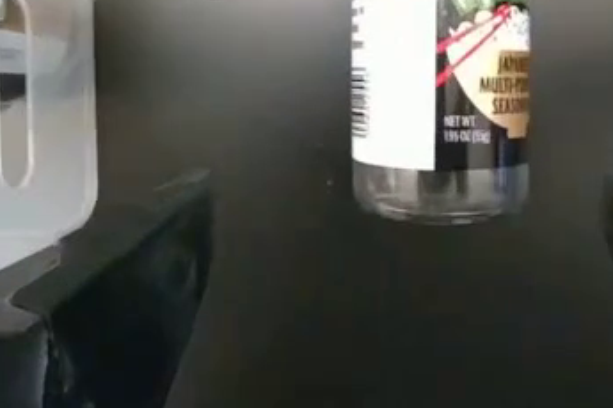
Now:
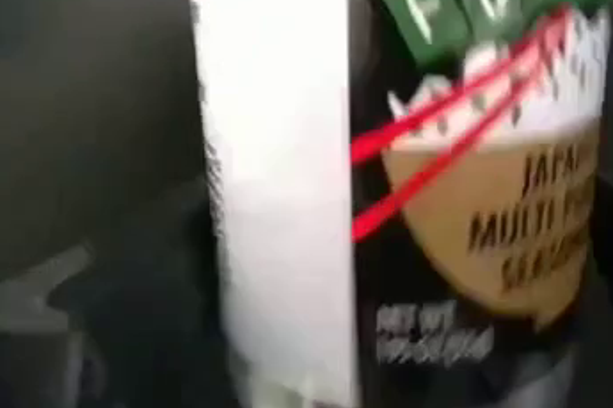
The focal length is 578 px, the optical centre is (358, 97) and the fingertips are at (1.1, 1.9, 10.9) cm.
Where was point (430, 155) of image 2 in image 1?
[464, 51]
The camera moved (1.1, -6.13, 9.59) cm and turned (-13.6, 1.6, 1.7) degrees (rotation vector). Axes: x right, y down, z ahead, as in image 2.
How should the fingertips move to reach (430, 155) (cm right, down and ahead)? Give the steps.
Same point in image 1: (464, 51)
Lens distortion: small
Corrected for the turn = (464, 51) rotated by (13.6, -1.6, -1.7) degrees = (449, -95)
Parallax in y = -95 - 155 = -250 px
Pixels from centre = -95 - 97 = -192 px
Depth = (focal length · move down - pixels from centre · move ahead) / parallax = (578 · (-6.13) - (-192) · 9.59) / (-250) = (-3543.14 - (-1841.28)) / (-250) = -1701.86 / (-250) = 6.8 cm
Right of the camera = (x - centre x) · depth / focal length = (430 - 358) · 6.8 / 578 = 0.8 cm
Down from the camera = (y - centre y) · depth / focal length = (155 - 97) · 6.8 / 578 = 0.7 cm
From the fingertips = (right, down, depth) - fingertips = (0.8, 0.7, 6.8) - (1.1, 1.9, 10.9) = (-0.3, -1.2, -4.1) cm
Is that point where the fingertips would close? no
